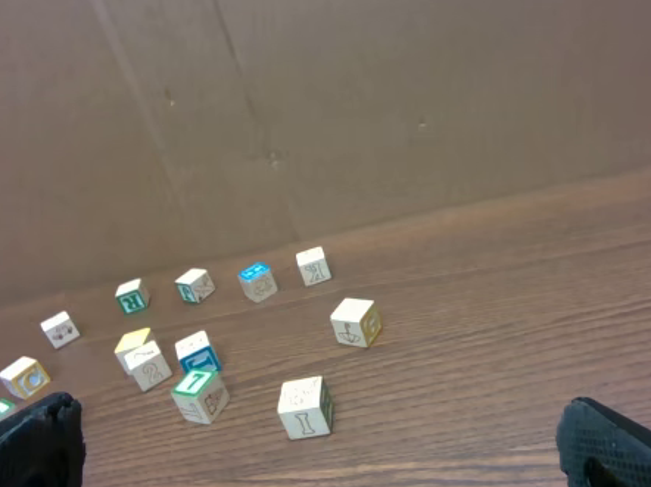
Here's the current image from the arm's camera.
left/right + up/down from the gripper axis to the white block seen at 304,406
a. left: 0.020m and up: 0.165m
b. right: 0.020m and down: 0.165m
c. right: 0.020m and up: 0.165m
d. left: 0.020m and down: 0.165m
d
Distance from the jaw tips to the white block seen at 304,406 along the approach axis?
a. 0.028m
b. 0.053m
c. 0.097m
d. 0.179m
d
